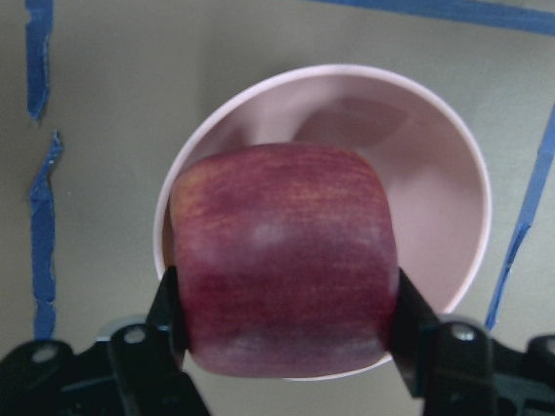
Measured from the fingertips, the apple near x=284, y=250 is 43 millimeters away.
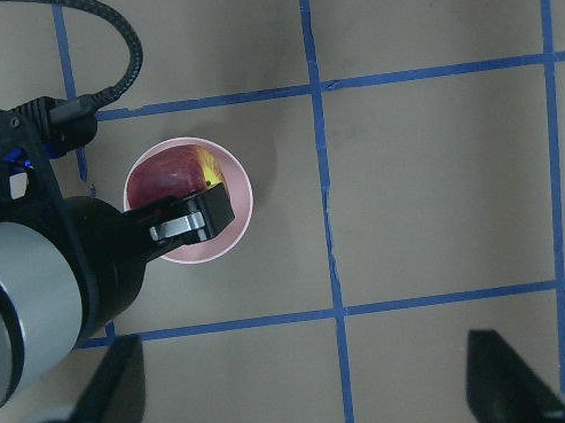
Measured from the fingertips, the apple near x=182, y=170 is 325 millimeters away.
